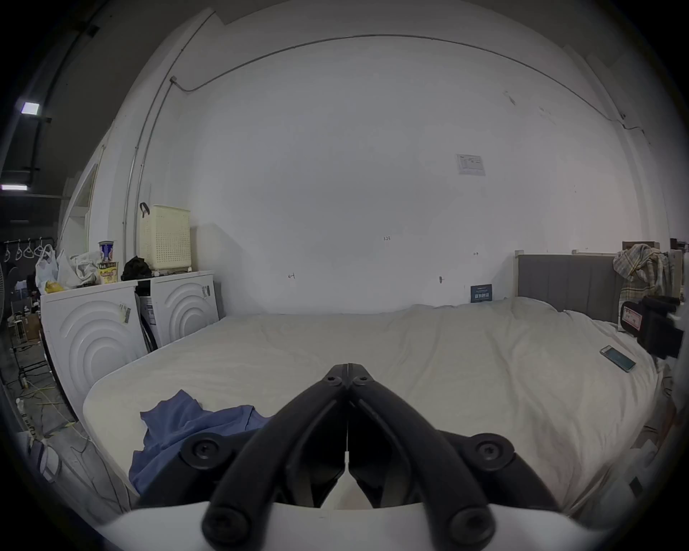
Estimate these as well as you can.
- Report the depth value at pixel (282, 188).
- 4.3 ft
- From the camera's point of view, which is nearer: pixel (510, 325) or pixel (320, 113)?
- Pixel (510, 325)
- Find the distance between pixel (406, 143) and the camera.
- 3.9 ft
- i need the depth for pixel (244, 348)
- 2.4 ft
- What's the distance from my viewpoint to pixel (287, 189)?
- 4.3 ft
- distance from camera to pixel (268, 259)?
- 4.5 ft
